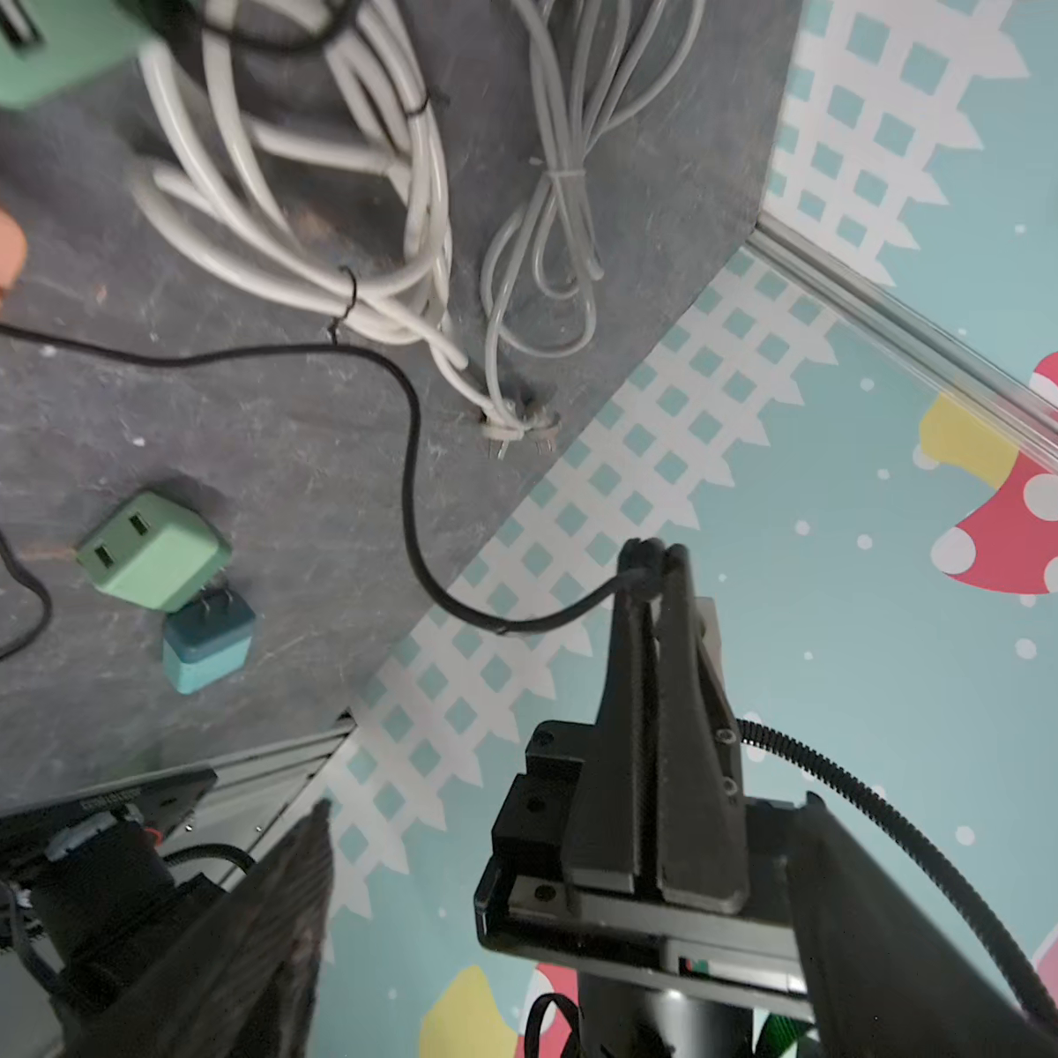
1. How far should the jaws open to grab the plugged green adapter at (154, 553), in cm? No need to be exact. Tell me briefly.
5 cm, roughly.
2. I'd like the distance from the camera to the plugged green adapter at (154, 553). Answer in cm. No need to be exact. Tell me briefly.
Maybe 26 cm.
